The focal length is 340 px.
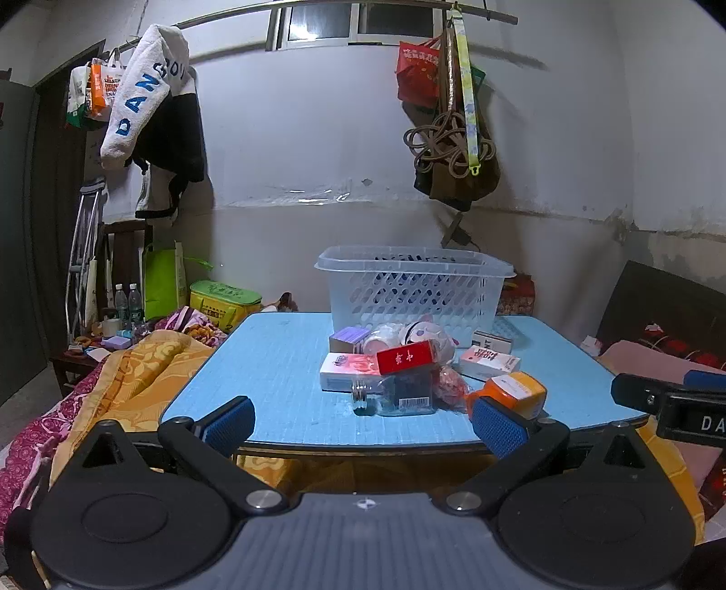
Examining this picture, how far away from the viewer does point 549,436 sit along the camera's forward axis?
3.26 inches

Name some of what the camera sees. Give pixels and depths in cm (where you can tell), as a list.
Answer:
- blue table (272, 363): 44.2 cm
- clear bottle (395, 395)
- clear plastic basket (413, 285)
- orange bottle (512, 393): 29.7 cm
- red box (406, 356): 32.9 cm
- plush toy (424, 335)

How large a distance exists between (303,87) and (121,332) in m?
1.25

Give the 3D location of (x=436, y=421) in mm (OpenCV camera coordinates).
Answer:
(74, 99, 322)

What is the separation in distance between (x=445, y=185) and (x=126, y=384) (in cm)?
111.6

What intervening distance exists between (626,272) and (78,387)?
6.743ft

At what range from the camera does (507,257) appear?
124.3 centimetres

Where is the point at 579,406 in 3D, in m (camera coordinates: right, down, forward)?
(0.255, 0.100, 0.330)

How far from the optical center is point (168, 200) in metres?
1.10

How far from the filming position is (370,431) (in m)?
0.31

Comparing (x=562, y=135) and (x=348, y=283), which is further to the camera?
(x=562, y=135)

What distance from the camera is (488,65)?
1.00m

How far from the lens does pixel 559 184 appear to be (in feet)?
3.71

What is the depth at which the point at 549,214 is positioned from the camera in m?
1.17

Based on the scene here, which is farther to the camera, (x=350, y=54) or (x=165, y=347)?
(x=350, y=54)

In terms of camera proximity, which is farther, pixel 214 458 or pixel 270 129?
pixel 270 129

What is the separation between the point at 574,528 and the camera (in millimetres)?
44

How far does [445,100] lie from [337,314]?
33.95 inches
